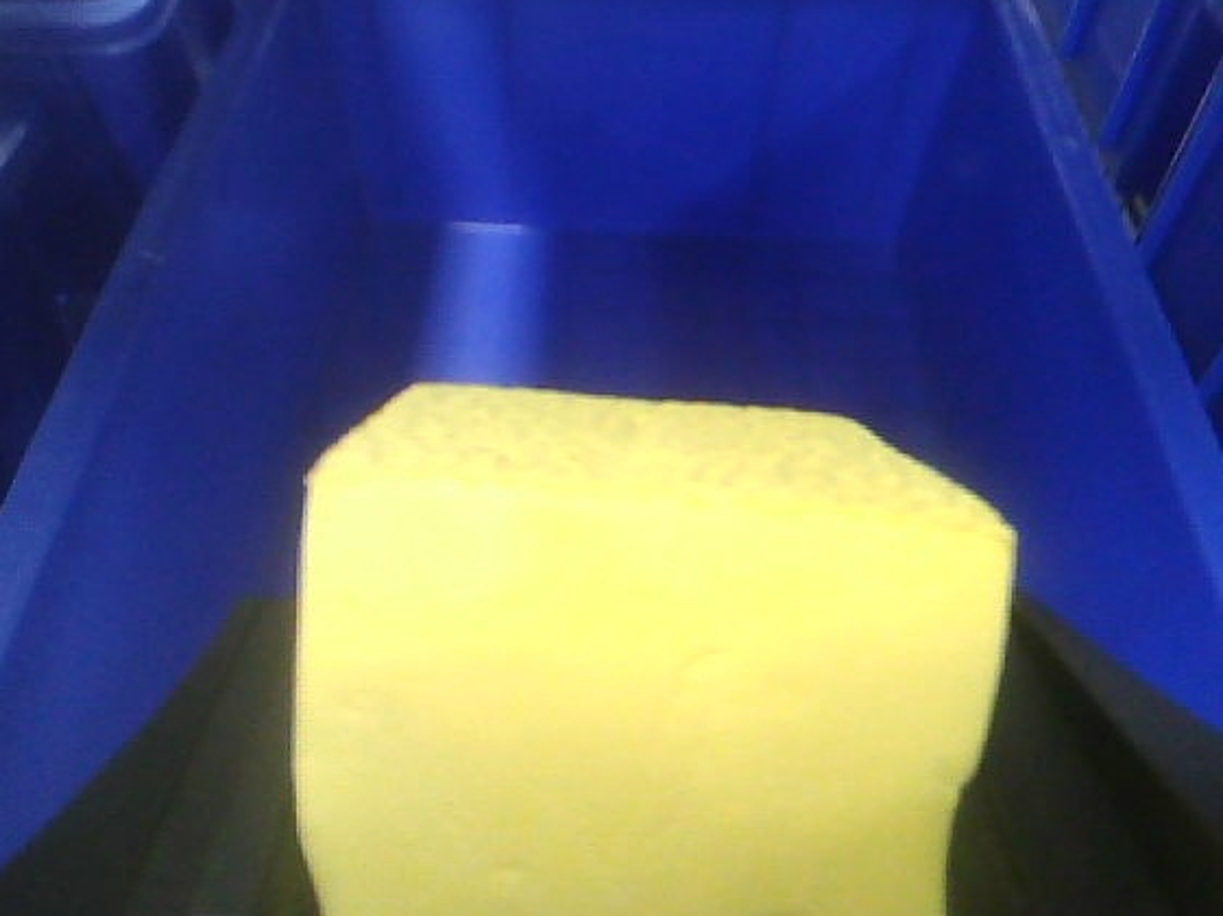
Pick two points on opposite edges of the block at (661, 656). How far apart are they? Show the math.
Real span ≈ 5.5 cm
Edges: (295, 656), (1003, 656)
Span in the image = 1003 − 295 = 708 px
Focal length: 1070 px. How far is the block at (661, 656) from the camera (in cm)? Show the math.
Depth = focal length × real span ÷ span in the image = 1070 × 5.5 ÷ 708 = 8.3 cm
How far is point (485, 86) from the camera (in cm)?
56.0
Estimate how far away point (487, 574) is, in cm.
8.1
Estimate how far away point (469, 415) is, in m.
0.097
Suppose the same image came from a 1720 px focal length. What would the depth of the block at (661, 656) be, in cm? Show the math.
Depth = focal length × real span ÷ span in the image = 1720 × 5.5 ÷ 708 = 13.4 cm
